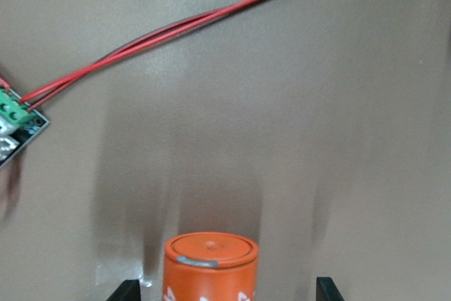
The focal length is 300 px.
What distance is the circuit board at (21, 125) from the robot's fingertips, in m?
around 0.131 m

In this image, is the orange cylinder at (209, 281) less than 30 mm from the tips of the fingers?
no

